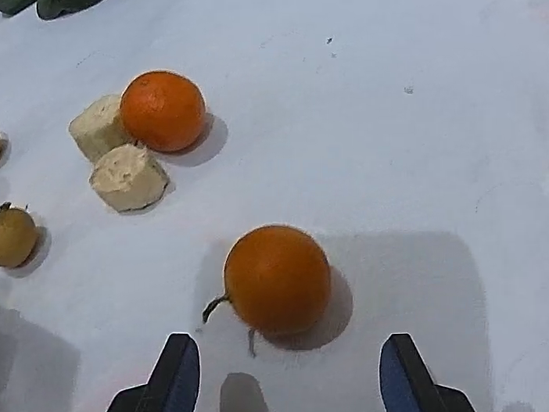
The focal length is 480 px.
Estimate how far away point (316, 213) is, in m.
0.169
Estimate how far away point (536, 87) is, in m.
0.184
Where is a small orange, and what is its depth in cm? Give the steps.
Position in the image: (162, 106)
Edge pixels: (144, 144), (183, 77)
Span in pixels = sqrt((183 - 144)^2 + (144 - 77)^2) = 78 px
Real span ≈ 2.9 cm
Depth = focal length * real span / span in pixels = 480 * 2.9 / 78 = 17.8 cm
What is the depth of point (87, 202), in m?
0.188
